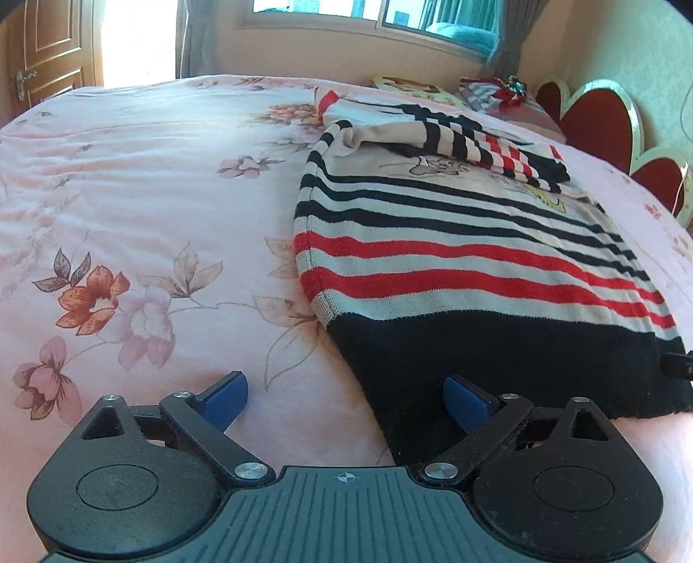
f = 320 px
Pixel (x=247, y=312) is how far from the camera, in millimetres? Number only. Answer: 177
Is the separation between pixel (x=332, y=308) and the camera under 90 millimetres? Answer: no
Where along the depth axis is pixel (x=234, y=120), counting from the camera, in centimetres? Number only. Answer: 37.3
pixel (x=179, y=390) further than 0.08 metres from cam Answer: yes
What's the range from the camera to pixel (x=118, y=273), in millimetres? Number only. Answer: 177
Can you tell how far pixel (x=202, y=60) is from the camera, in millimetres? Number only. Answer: 1377
